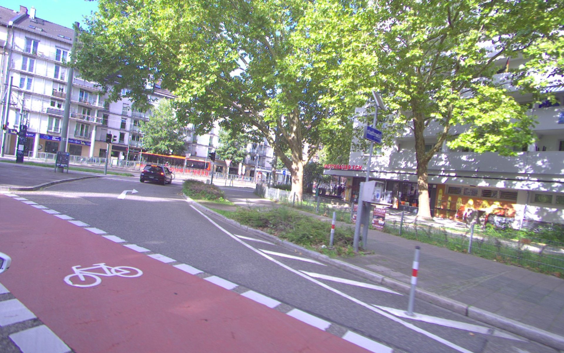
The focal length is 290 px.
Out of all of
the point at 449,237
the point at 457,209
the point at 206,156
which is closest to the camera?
the point at 449,237

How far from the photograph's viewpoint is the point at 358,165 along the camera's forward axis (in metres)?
31.2

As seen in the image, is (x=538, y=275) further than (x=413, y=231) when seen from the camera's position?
No

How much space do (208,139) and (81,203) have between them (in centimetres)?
6033

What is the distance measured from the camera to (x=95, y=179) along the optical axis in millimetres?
17807

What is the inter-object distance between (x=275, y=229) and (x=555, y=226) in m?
15.4

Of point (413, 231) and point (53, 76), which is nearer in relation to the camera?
point (413, 231)

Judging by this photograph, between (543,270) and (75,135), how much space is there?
61516 millimetres

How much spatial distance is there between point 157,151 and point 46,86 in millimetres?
18942

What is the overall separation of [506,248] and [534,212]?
41.8 feet

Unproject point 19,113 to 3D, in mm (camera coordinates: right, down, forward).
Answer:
(-33741, -8790, 37117)

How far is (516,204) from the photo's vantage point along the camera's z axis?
65.0ft

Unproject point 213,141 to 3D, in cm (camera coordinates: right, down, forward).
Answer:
(-1637, -967, 6836)

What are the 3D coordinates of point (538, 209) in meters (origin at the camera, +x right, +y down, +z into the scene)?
(16.60, 1.54, 18.88)

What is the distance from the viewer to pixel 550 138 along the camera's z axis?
19528 mm

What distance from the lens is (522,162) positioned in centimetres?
1949

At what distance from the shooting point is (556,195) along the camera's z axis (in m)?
18.5

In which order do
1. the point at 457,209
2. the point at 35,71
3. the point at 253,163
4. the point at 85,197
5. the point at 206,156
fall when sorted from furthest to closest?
the point at 253,163
the point at 206,156
the point at 35,71
the point at 457,209
the point at 85,197

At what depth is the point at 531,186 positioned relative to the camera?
1785cm

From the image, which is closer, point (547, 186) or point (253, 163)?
point (547, 186)

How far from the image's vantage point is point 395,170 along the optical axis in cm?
2756

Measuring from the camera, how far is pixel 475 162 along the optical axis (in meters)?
21.7

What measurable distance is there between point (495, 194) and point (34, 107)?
208 feet
